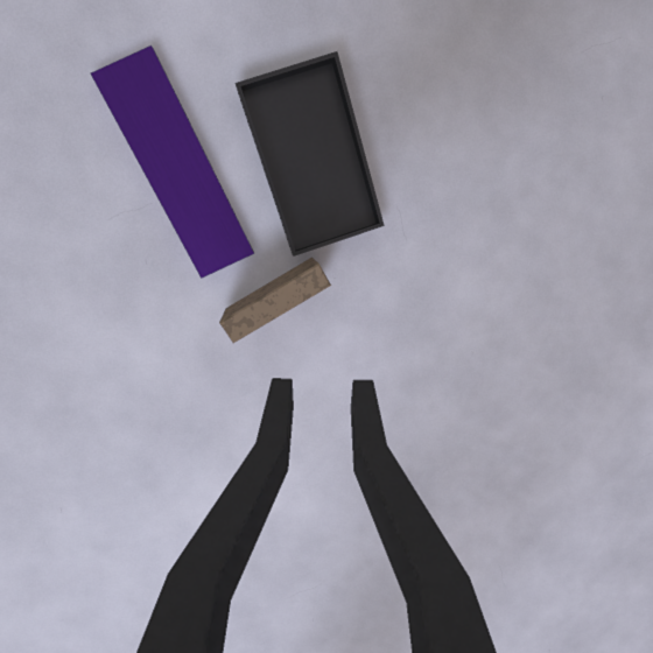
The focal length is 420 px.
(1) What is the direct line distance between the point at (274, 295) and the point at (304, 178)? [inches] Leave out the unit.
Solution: 2.7
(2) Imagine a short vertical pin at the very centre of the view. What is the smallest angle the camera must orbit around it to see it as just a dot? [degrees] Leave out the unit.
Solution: 16
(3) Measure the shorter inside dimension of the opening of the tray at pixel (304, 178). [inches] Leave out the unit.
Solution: 1.9
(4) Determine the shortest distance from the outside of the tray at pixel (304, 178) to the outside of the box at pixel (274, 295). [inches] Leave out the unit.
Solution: 0.2
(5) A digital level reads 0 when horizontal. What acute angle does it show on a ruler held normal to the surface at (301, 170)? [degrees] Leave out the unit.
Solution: 90
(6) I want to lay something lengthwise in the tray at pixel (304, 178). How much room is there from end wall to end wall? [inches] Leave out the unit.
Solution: 3.2
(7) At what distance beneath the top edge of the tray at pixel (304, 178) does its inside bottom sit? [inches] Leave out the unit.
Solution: 0.3
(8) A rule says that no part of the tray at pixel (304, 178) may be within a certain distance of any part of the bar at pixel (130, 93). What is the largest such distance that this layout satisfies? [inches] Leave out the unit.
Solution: 0.8
